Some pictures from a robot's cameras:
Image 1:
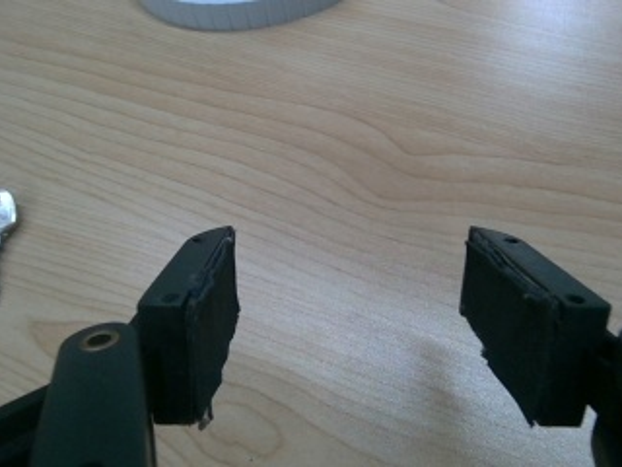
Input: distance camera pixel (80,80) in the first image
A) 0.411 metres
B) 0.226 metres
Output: B
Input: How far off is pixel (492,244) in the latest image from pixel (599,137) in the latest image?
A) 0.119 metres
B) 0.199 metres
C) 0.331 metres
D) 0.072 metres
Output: A
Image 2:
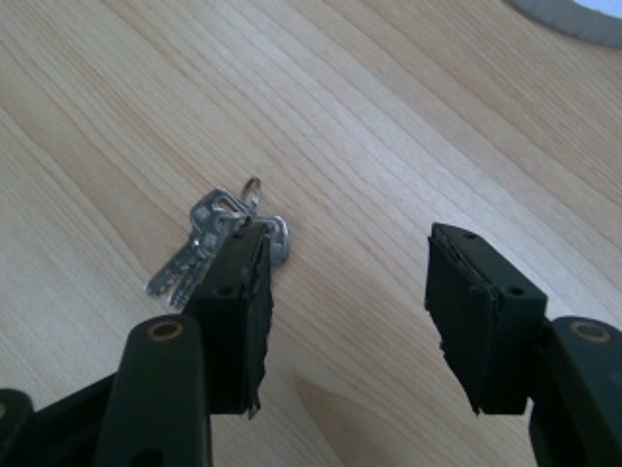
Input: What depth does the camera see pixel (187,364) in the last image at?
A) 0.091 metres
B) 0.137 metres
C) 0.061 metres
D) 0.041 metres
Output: C
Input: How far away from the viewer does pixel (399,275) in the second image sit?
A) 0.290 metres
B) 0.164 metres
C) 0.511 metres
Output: B
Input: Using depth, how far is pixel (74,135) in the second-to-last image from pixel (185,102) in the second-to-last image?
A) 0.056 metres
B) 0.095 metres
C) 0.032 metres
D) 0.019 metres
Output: A
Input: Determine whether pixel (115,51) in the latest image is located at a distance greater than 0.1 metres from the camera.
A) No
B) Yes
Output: B
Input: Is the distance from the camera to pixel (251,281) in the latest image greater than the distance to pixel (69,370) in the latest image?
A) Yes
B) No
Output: B
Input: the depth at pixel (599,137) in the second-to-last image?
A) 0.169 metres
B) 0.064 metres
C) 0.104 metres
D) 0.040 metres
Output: A
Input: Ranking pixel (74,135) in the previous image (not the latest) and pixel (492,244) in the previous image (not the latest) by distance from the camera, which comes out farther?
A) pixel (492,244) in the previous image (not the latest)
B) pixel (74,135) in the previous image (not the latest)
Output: B
